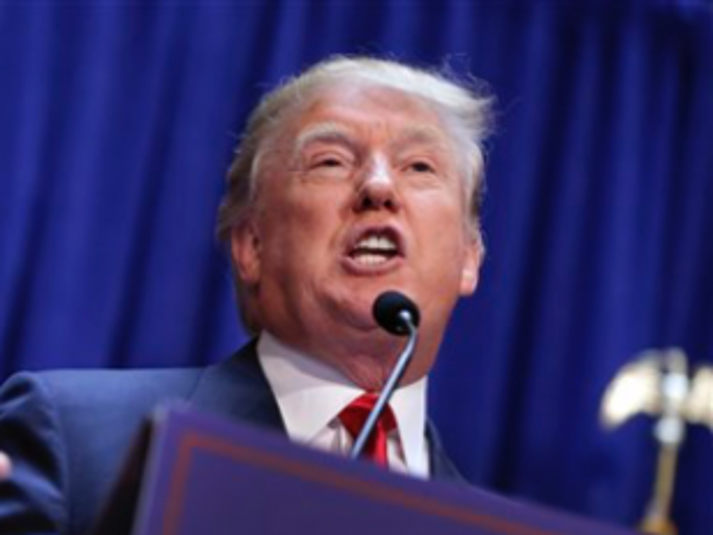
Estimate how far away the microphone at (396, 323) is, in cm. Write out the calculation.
Edges: (385, 291), (360, 456)
True size across the view ≈ 10.1 cm
Size in pixels = √((385 - 360)² + (456 - 291)²) = 167 px
Focal length ≈ 5340 px
Distance from the camera = focal length · true size / size in pixels = 5340 · 10.1 / 167 = 323.0 cm
